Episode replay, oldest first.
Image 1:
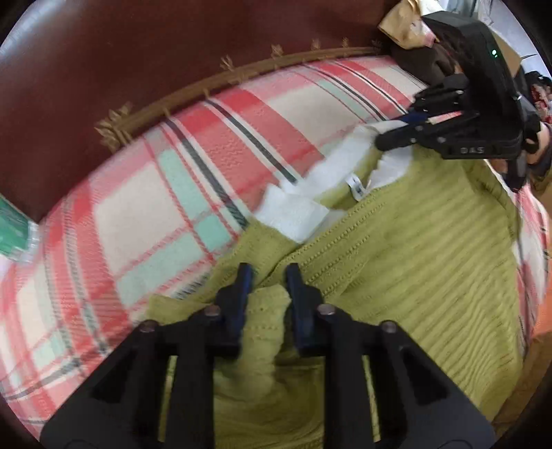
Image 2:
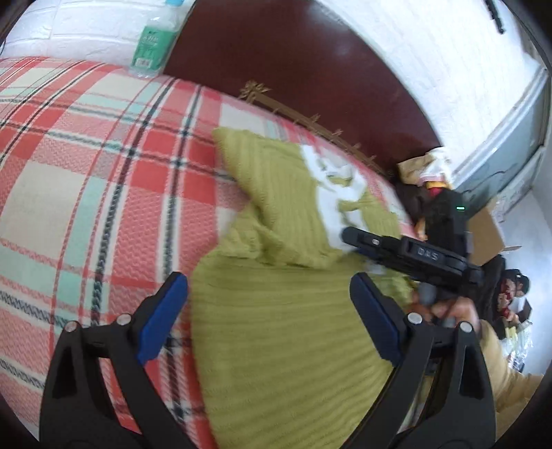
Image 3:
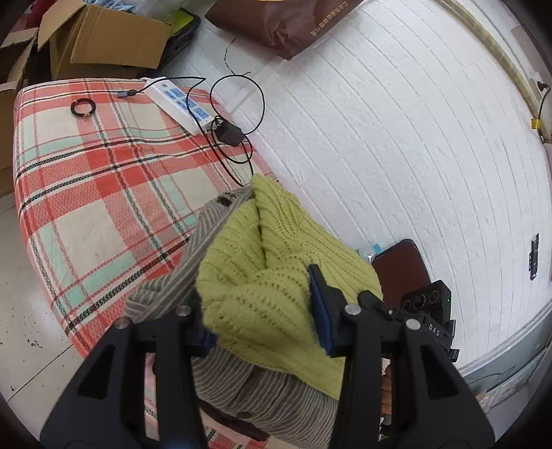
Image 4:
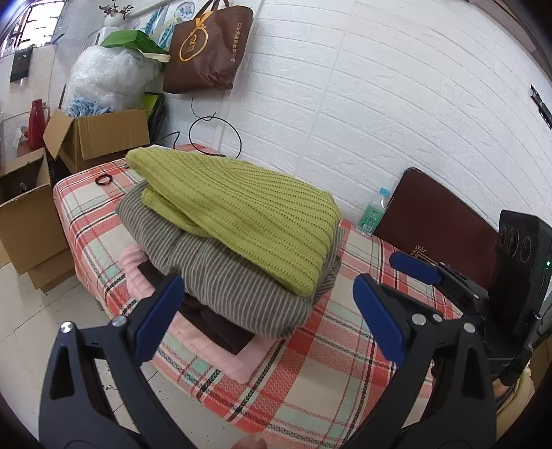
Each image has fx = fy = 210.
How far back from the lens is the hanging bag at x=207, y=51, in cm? 56.1
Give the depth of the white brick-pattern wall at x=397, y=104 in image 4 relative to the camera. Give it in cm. 48.1
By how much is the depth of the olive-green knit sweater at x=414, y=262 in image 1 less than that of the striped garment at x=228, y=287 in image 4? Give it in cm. 4.6
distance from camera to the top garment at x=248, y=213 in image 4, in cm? 18.4
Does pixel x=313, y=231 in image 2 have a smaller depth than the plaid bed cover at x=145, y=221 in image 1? no
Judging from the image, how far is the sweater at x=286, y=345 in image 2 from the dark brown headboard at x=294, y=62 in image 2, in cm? 39.7
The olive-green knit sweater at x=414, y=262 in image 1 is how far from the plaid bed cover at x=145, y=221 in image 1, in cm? 22.5
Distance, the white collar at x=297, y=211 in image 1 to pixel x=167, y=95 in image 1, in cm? 17.8
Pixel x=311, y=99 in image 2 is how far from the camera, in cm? 35.5
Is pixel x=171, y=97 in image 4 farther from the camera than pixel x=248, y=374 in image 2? yes
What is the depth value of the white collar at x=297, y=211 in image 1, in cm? 15.1
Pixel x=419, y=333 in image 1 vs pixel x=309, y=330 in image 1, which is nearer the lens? pixel x=309, y=330 in image 1
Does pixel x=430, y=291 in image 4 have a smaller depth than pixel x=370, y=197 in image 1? no
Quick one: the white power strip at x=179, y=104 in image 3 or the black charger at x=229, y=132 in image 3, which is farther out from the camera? black charger
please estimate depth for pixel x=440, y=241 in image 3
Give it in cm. 51.7
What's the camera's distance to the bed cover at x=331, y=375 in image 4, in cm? 27.4
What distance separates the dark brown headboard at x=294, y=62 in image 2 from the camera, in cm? 29.2
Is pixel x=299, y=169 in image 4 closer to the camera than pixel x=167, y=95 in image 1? no
